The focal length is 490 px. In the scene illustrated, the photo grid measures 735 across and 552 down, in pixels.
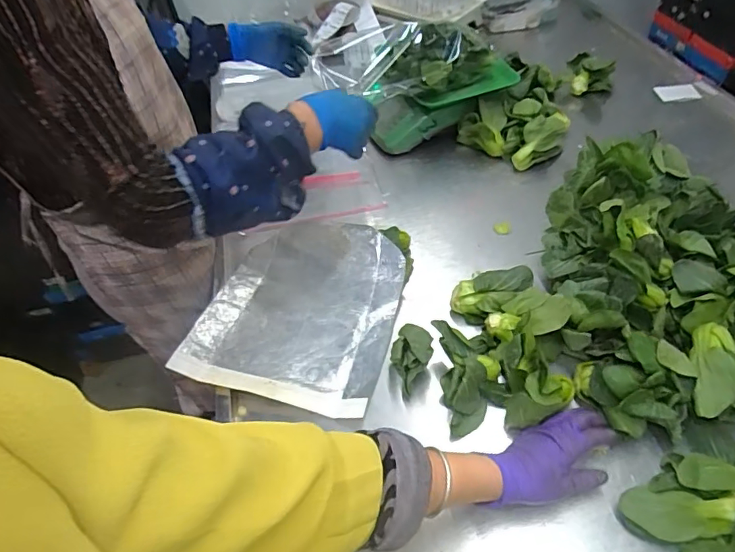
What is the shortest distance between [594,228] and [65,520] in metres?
0.687

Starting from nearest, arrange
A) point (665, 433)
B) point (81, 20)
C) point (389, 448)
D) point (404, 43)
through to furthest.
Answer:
point (389, 448) < point (81, 20) < point (665, 433) < point (404, 43)

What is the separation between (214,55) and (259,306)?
493mm

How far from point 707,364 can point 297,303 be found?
53.9cm

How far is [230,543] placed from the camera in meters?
0.275

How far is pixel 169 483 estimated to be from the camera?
242 millimetres

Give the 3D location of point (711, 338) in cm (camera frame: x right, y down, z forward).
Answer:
(40.7, 7.4, 56.6)

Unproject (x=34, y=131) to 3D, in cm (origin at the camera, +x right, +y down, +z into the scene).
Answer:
(-31.5, -13.7, 47.9)

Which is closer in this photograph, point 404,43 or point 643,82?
point 404,43

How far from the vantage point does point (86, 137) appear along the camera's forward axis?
1.564 ft

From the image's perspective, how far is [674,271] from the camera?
636mm

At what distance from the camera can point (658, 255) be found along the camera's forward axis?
2.009ft

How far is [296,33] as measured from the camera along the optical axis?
3.082 ft

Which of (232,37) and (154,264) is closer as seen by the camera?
(154,264)

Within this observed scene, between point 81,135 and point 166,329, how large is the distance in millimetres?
407

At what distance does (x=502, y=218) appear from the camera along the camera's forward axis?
0.860 metres

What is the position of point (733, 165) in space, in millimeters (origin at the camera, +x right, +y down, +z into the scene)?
(671, -203, 875)

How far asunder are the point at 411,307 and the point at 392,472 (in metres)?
0.370

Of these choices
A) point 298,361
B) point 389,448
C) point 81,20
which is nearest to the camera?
point 389,448

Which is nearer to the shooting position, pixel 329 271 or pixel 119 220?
pixel 119 220

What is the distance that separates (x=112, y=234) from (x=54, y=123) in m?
0.243

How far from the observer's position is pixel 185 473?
25.3 cm

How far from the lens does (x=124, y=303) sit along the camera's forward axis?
77.4 cm
